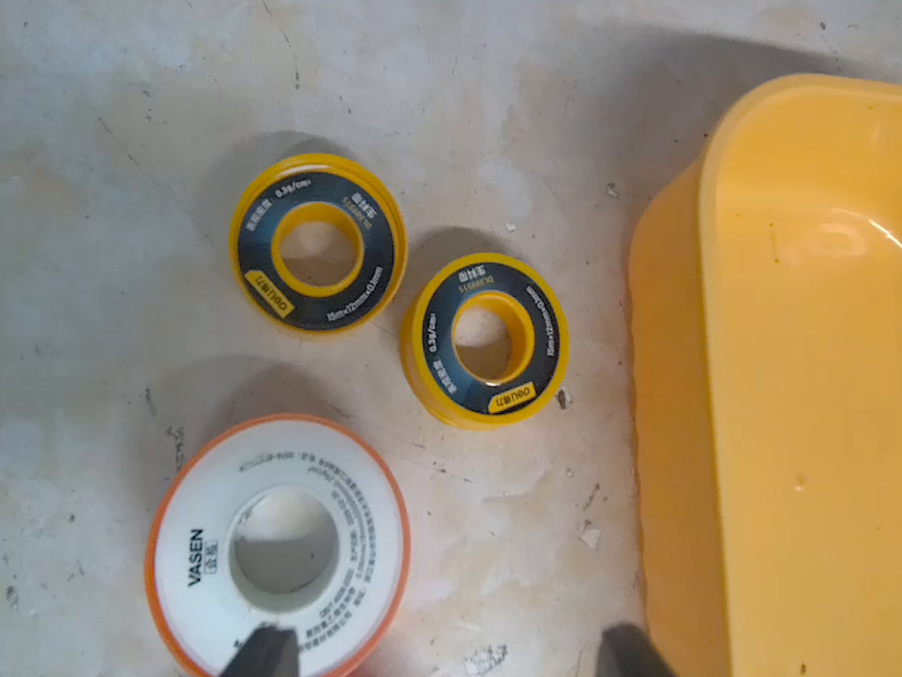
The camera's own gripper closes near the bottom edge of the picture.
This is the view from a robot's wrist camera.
If I wanted my jaws lined up with the white-faced spool at pixel (x=282, y=554), how far would I slide sideways?
1: left by 57 mm
2: right by 57 mm
1
how far forward along the gripper's axis is the white-faced spool at pixel (x=282, y=554) relative to the finger tips
1: 167 mm
2: 82 mm
3: 57 mm
4: 117 mm
2
